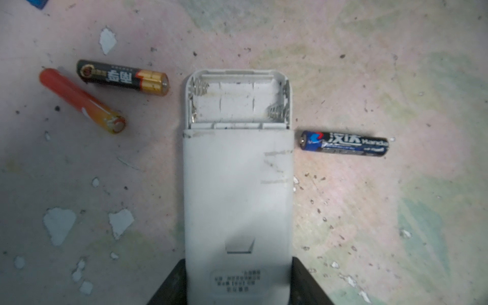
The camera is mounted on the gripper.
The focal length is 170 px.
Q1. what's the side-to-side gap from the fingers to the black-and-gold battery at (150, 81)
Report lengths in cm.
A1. left 4

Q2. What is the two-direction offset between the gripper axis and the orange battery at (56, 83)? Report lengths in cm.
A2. left 9, up 8

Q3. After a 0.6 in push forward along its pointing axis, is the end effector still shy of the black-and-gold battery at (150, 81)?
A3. Yes.

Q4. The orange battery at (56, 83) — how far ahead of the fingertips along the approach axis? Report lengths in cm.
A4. 4

